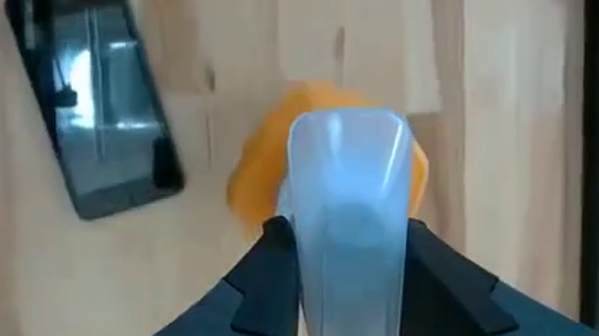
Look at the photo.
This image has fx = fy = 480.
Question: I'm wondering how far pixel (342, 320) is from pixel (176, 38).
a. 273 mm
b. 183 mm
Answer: a.

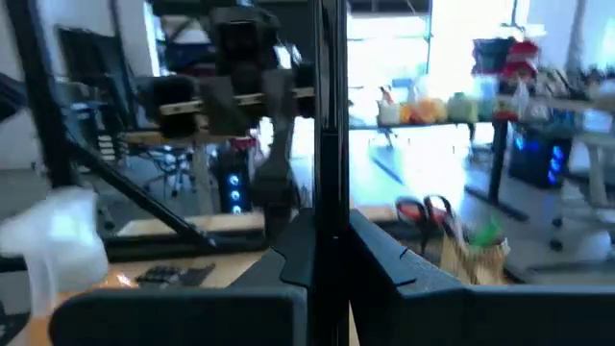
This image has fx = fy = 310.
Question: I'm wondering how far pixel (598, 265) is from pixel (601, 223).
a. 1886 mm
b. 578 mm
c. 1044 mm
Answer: b.

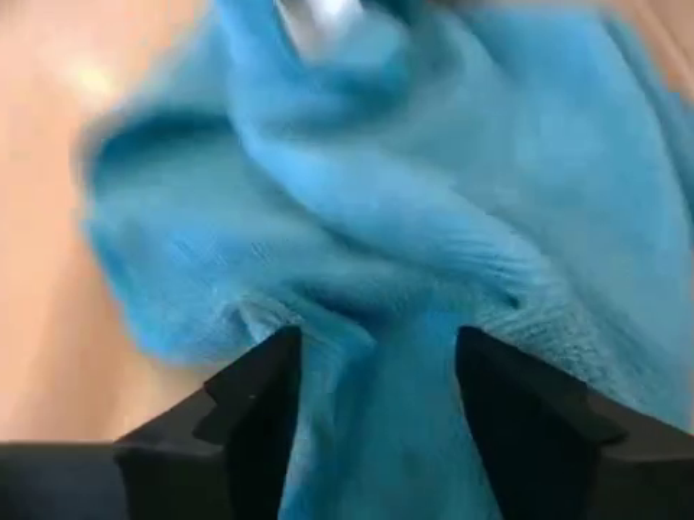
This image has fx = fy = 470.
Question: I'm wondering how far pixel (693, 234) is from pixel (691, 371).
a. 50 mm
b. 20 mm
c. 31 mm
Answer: a.

